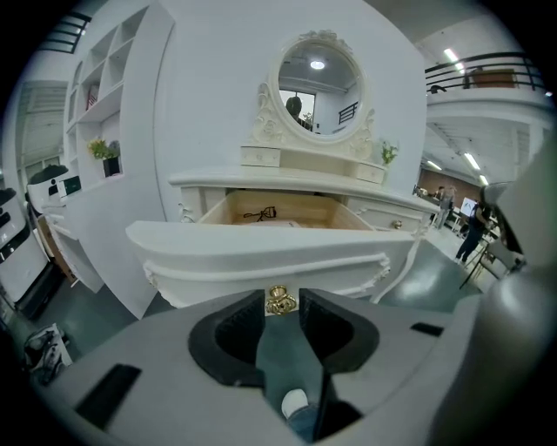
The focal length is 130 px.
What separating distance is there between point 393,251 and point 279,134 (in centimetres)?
66.9

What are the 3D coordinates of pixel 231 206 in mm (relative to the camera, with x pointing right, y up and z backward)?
(-134, 45, -348)

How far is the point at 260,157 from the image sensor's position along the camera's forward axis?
52.3 centimetres

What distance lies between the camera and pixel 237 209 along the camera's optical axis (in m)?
0.39

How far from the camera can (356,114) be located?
53.4 centimetres

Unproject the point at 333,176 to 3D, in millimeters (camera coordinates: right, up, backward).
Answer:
(238, 205, -530)

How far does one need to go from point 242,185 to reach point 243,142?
48.6cm

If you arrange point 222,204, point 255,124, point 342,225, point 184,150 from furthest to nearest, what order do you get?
point 184,150, point 255,124, point 342,225, point 222,204

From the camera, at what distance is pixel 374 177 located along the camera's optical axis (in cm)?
56.9

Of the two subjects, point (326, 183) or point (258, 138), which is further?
point (258, 138)

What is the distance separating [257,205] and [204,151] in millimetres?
539

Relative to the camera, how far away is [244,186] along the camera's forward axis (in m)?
0.28

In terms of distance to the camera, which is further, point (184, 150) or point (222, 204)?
point (184, 150)

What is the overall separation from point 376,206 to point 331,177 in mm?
211

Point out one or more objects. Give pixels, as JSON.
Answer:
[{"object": "gold knob", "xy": [278, 300]}]

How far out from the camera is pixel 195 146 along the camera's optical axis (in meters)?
0.60

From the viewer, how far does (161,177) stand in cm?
66.8

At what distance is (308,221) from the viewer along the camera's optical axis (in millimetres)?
408
